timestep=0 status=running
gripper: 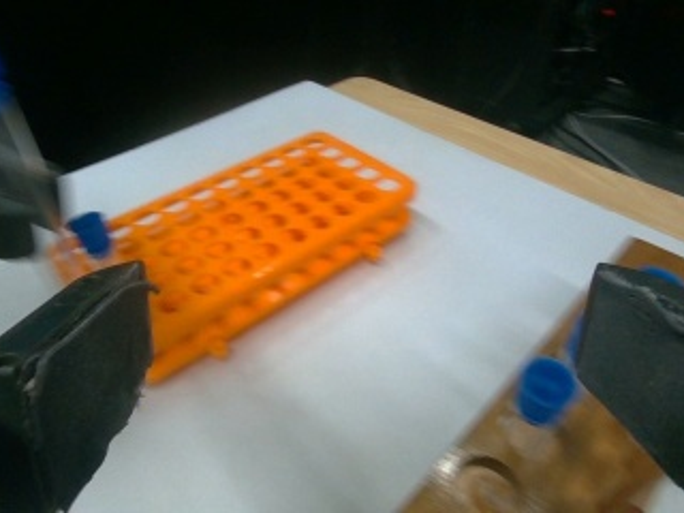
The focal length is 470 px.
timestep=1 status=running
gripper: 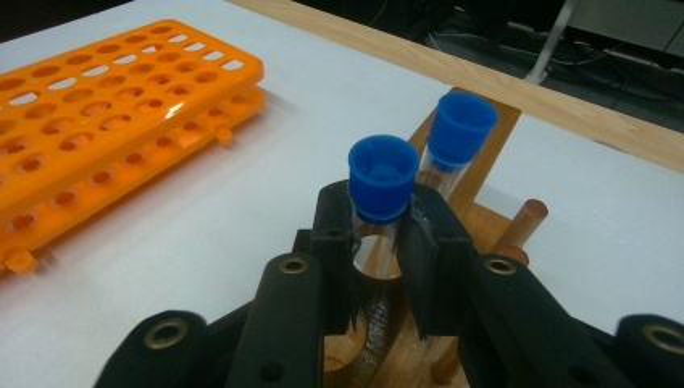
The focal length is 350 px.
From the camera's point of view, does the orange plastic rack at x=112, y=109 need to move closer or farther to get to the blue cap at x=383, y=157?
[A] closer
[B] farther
[A] closer
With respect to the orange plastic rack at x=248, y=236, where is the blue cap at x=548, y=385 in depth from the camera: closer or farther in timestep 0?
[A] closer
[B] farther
[A] closer
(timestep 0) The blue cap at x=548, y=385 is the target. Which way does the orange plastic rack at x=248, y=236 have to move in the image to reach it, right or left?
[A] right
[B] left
[A] right
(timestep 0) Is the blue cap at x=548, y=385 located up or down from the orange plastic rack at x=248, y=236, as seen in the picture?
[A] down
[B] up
[A] down
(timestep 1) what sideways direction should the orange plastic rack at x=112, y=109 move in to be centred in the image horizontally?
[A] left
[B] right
[B] right
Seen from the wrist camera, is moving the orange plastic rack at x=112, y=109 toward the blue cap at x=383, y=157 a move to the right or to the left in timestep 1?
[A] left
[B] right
[B] right
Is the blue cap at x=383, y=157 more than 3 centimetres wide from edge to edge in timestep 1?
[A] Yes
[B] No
[B] No
